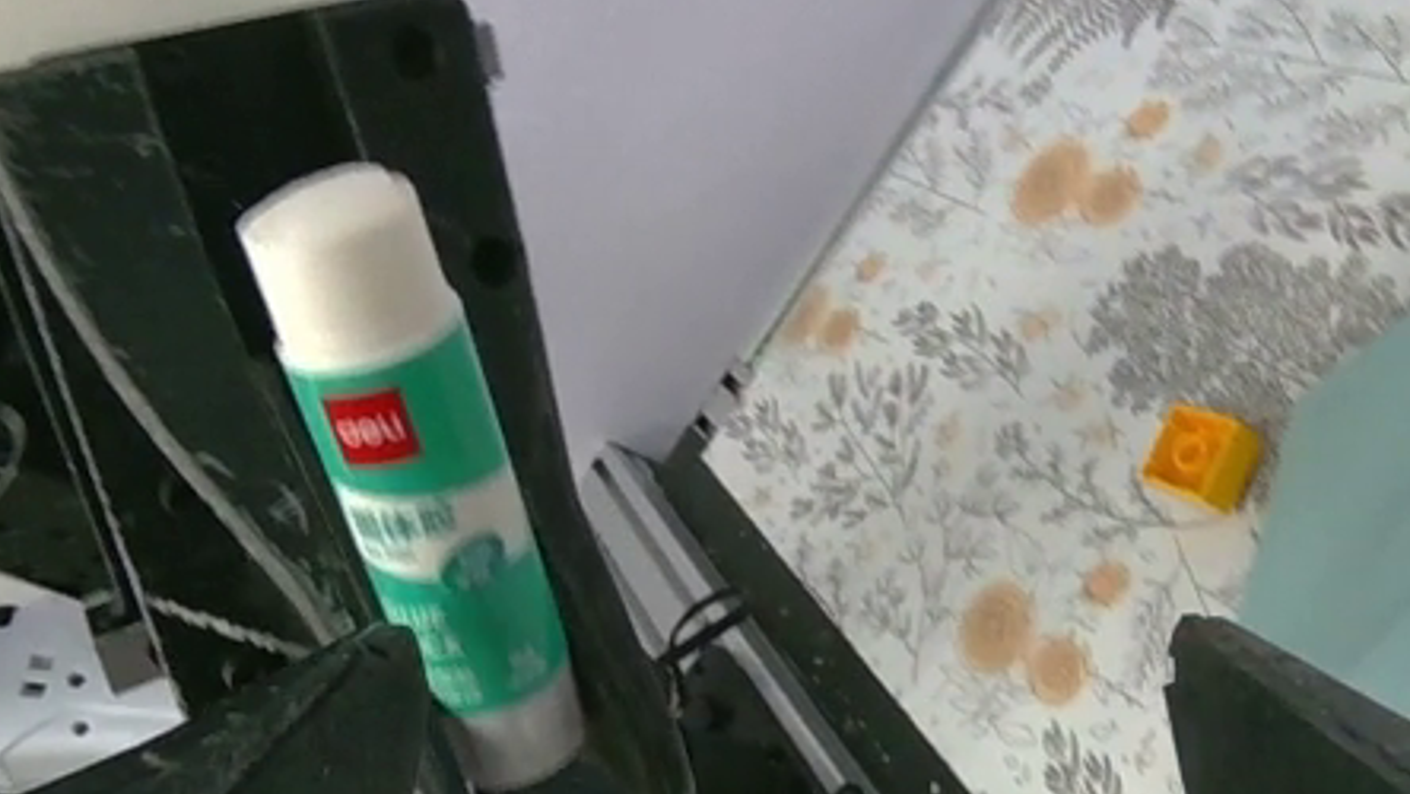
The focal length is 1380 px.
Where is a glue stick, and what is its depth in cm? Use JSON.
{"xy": [369, 328], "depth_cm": 13.6}
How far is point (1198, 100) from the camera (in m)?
0.601
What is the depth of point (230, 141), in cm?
19.5
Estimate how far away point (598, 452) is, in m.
0.874
